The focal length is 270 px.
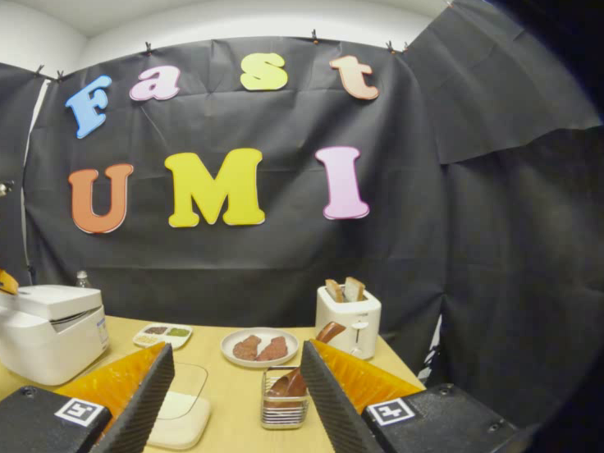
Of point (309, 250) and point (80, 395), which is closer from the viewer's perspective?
point (80, 395)

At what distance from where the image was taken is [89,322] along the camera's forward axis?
0.40 metres

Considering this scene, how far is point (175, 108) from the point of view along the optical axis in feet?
2.83

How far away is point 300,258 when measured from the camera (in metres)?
0.94

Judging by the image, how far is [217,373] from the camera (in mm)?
480

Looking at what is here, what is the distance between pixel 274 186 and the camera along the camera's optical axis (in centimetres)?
93.3

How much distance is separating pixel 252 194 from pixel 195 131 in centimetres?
35.7

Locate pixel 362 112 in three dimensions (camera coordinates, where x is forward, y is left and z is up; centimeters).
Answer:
(100.8, -28.7, 54.7)

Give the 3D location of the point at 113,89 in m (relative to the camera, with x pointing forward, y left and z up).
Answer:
(0.796, 0.777, 0.745)

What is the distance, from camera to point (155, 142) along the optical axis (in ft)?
2.76

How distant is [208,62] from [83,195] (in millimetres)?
851

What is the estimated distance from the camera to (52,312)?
0.954 ft

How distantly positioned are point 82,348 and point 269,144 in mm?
939

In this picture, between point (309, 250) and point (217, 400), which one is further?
point (309, 250)

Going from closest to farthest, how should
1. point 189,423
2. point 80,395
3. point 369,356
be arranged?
point 80,395 < point 189,423 < point 369,356

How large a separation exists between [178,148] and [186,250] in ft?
1.44

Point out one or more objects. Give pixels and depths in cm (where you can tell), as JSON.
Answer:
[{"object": "white wall", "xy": [247, 13]}, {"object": "black cloth wall", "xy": [231, 271], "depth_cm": 89.3}]

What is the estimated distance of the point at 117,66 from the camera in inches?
31.41
